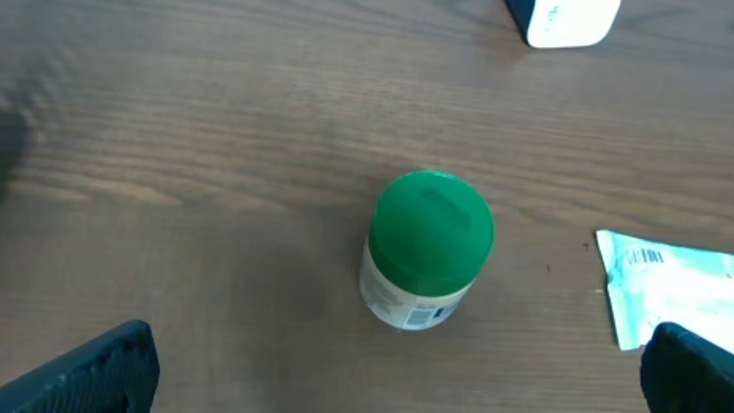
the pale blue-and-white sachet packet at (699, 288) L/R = right
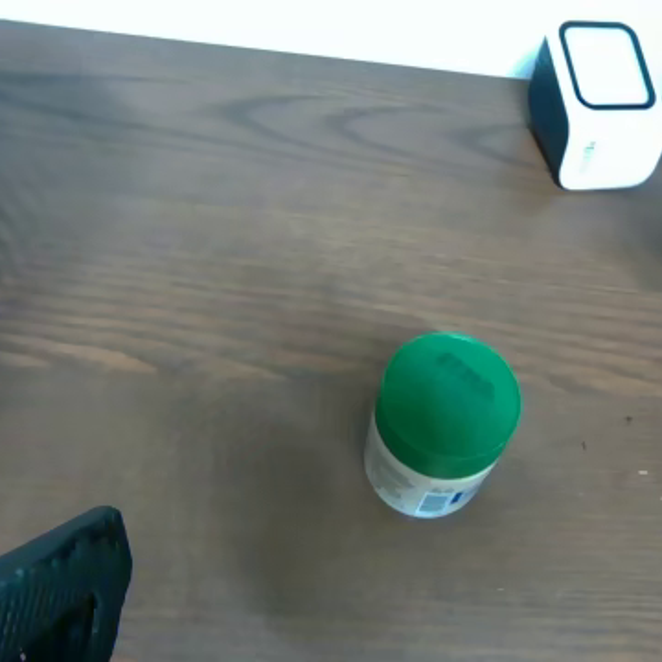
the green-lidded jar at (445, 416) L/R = right
